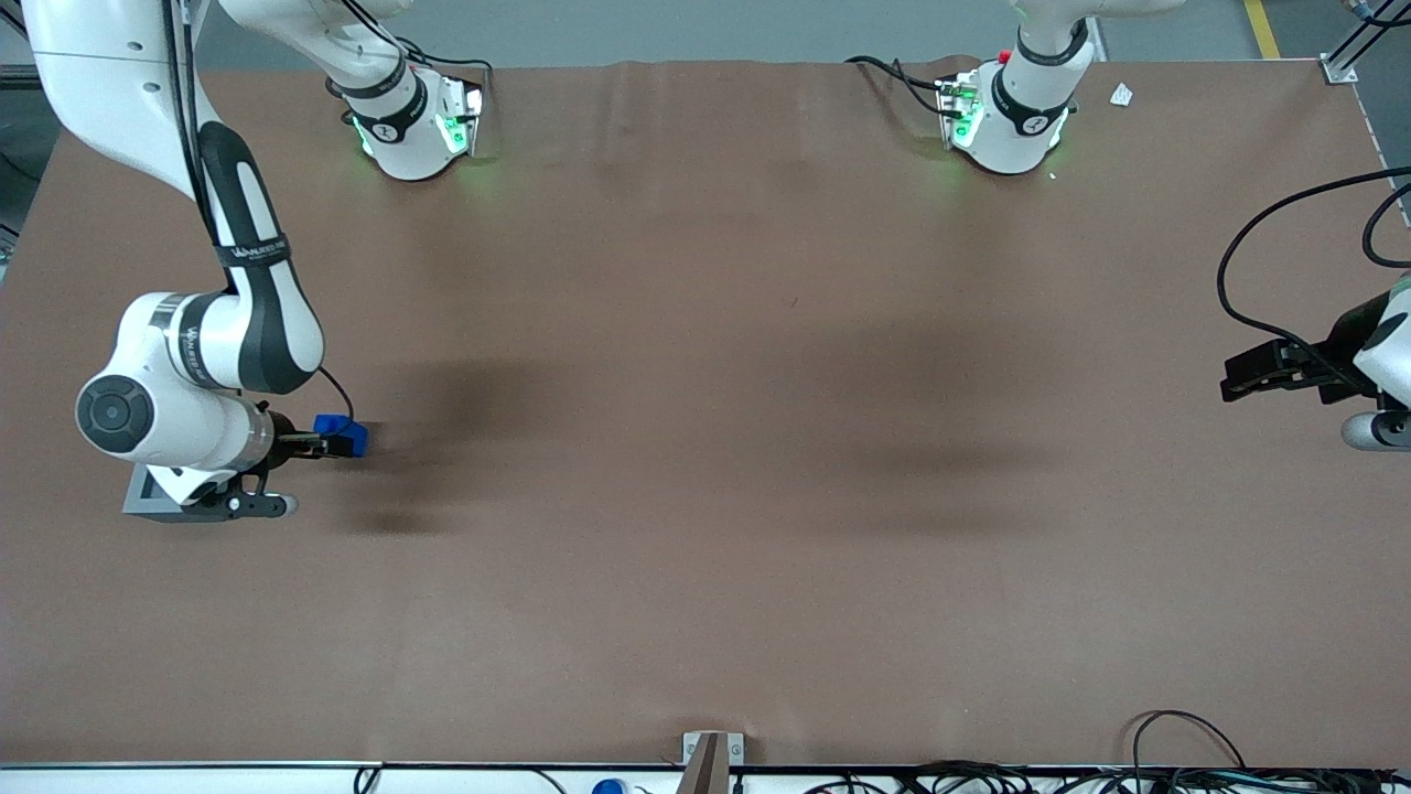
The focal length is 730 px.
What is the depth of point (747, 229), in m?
1.239
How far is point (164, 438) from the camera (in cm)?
67.1
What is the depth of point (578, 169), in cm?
130.2
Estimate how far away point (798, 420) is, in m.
1.123
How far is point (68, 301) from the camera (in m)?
1.212
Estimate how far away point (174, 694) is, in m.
0.997
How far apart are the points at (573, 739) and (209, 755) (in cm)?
48.4
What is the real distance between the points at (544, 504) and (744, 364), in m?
0.378
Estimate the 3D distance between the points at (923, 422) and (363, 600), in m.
0.868
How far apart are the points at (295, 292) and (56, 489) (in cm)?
71.7
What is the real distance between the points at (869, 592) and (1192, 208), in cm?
87.7
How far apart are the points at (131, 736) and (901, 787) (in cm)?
103.3
